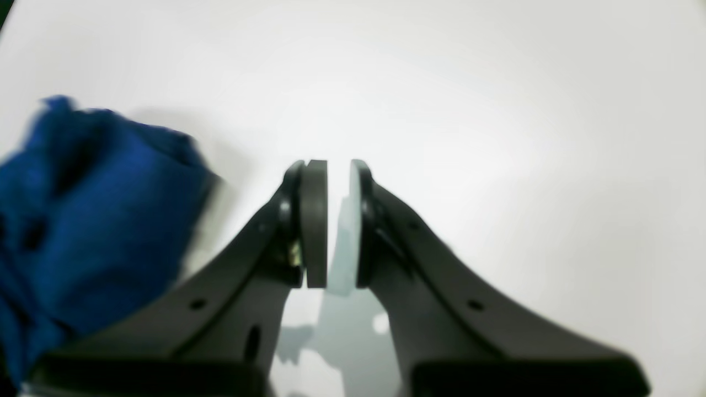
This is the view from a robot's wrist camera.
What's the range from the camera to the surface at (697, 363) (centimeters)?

14.2 centimetres.

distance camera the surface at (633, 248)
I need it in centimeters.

Somewhere near 15.1 centimetres.

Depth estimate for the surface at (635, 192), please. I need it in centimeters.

That's 15.2 centimetres.

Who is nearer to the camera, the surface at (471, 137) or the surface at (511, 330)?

The surface at (511, 330) is closest.

